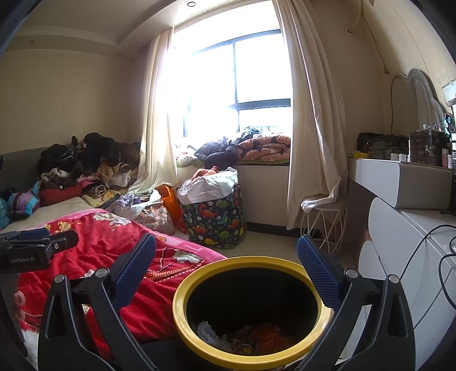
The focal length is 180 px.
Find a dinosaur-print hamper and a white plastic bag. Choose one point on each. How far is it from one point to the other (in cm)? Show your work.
Dinosaur-print hamper: at (216, 223), depth ≈ 131.6 cm
White plastic bag: at (216, 186), depth ≈ 128.9 cm
Difference across the image ≈ 28.4 cm
Depth difference = 131.6 - 128.9 = 2.7 cm
Total distance = √(difference across the image² + depth difference²) = √(28.4² + 2.7²) = 28.5 cm
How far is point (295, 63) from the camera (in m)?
1.059
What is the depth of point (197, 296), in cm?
29.3
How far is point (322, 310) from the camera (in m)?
0.193
